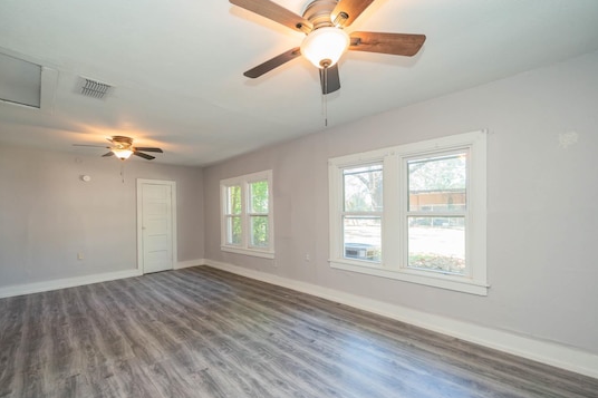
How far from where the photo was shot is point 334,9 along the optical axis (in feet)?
4.90

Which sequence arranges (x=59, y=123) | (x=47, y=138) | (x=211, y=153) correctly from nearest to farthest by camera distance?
(x=59, y=123)
(x=47, y=138)
(x=211, y=153)

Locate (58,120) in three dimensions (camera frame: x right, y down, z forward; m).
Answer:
(-3.07, -0.99, 3.27)

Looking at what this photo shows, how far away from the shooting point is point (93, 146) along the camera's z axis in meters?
4.42

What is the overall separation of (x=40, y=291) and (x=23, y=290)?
0.75 ft

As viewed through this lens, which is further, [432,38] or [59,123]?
[59,123]

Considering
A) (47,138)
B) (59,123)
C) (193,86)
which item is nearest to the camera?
(193,86)

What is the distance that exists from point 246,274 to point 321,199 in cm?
262

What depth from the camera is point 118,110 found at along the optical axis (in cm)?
309

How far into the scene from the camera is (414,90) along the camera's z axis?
2.94m

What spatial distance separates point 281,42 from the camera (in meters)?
2.03

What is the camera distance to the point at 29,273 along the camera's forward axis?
4386 millimetres

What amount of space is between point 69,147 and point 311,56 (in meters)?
5.06

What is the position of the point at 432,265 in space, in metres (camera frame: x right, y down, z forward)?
(1.53, 0.79, 3.19)

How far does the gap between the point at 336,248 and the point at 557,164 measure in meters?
2.50

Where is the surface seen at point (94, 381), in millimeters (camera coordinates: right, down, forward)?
(-1666, 1486, 2002)

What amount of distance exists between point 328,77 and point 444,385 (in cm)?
250

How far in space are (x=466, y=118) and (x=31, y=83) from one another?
4364 mm

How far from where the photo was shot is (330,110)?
11.3 feet

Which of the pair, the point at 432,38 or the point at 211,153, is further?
the point at 211,153

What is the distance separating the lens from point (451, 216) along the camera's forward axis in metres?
3.05

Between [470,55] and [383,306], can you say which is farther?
[383,306]

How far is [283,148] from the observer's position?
4.87 metres
